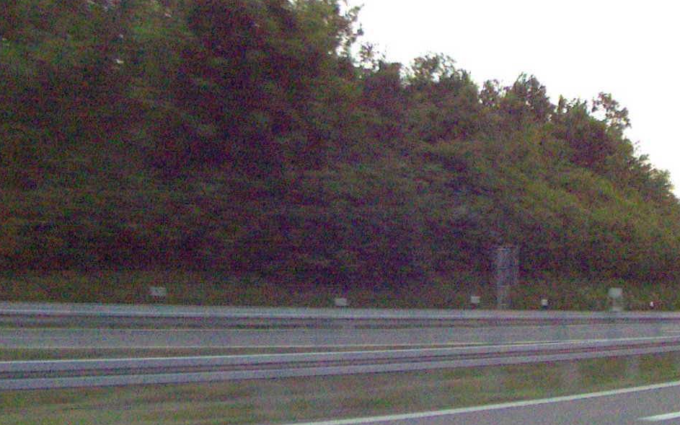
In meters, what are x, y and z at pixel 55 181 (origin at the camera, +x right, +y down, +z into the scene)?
(-8.61, -0.84, 22.79)

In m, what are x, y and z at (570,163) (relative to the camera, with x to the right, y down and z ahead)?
(18.35, -3.77, 56.05)

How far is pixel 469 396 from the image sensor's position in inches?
461

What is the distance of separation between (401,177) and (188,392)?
2161cm

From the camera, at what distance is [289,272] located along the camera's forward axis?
2599 centimetres

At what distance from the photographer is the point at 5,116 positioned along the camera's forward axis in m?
23.0

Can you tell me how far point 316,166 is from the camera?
1129 inches

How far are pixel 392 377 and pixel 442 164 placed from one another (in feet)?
75.4

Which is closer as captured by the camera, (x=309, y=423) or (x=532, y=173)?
(x=309, y=423)

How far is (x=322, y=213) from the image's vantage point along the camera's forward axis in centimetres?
2629

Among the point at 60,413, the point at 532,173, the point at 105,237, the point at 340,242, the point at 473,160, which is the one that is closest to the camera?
the point at 60,413

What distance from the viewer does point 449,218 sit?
31.7 meters

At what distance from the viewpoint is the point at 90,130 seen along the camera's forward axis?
2580 centimetres

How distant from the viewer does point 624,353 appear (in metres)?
13.3

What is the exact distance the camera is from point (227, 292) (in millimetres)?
23865

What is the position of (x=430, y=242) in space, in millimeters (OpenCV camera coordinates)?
(3920, 1233, 30498)

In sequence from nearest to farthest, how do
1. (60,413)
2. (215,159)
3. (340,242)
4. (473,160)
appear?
(60,413)
(340,242)
(215,159)
(473,160)

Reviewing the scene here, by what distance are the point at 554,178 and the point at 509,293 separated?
19582 millimetres

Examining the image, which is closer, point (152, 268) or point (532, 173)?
point (152, 268)

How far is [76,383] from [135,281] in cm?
1522

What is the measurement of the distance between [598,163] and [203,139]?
42337 mm

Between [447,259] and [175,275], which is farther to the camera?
[447,259]

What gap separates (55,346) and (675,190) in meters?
65.5
